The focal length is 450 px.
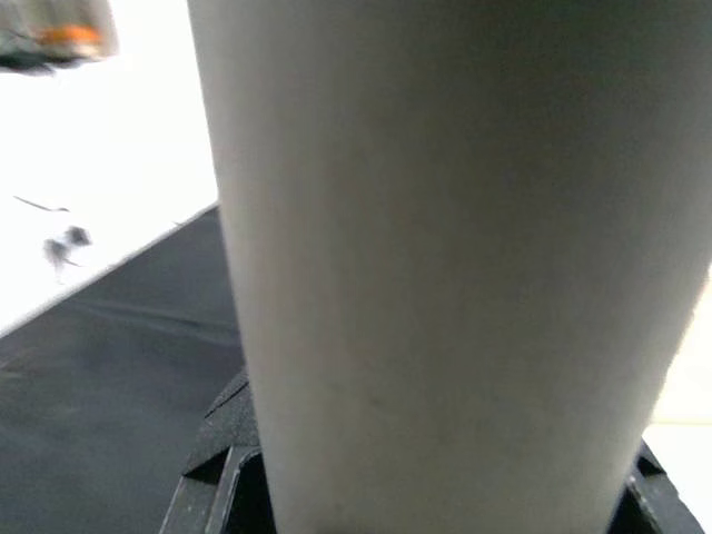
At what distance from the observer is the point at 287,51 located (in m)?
0.046

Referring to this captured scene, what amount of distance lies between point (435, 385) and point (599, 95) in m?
0.037

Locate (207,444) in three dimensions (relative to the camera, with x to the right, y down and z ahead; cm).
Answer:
(-2.2, 2.7, 6.7)

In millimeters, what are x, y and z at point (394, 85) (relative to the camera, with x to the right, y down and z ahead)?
(4, -19, 49)

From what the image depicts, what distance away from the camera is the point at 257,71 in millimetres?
47

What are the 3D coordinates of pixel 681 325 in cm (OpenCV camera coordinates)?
(4.0, 0.8, 5.5)

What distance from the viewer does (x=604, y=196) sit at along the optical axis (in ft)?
0.161

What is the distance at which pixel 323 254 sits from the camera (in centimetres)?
5.1

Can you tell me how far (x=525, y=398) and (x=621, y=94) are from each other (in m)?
0.035

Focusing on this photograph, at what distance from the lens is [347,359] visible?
0.053m

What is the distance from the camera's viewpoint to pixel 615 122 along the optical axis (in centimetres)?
4.9

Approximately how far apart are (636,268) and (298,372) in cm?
4.1

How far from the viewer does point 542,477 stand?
56mm

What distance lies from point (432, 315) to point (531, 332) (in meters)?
0.011

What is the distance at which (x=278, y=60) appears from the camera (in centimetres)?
4.6

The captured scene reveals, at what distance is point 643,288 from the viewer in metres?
0.050

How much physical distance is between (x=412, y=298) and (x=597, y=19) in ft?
0.117
